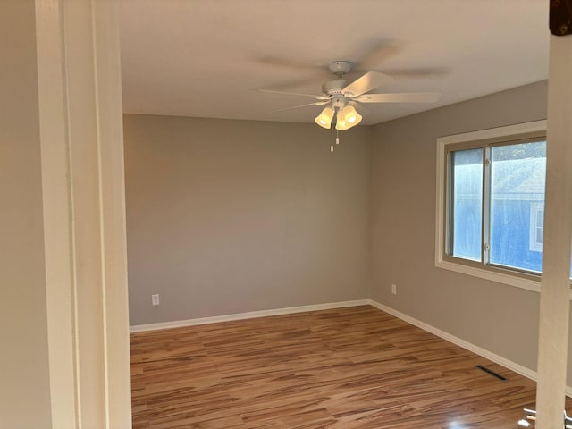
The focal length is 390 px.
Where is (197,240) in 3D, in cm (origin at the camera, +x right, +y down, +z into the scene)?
(-108, 32, 470)

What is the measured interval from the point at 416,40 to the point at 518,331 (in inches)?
105

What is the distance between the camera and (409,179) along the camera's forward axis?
465 centimetres

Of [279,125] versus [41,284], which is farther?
[279,125]

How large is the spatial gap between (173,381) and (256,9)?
289 cm

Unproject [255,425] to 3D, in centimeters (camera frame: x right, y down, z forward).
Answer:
(-21, 143, 263)

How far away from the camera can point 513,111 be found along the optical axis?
3357 mm

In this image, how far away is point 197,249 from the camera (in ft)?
15.4

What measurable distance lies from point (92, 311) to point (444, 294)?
417 cm

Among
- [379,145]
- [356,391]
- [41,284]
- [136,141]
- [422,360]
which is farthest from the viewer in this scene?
[379,145]

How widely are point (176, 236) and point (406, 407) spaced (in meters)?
3.04

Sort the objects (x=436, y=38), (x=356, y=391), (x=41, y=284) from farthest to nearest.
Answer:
(x=356, y=391)
(x=436, y=38)
(x=41, y=284)

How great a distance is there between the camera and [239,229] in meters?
4.85

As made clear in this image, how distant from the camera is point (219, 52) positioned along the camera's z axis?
94.6 inches

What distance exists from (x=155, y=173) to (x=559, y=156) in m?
4.34

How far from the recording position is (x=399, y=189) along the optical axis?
4.84 metres

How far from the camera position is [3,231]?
23.5 inches

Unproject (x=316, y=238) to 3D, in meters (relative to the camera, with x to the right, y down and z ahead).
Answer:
(0.41, 0.32, 5.20)

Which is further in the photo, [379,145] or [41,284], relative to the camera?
[379,145]

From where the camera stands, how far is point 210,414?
2.78 meters

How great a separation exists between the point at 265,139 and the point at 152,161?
54.8 inches

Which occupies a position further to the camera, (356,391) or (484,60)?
(356,391)

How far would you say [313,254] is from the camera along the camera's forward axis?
5191 millimetres
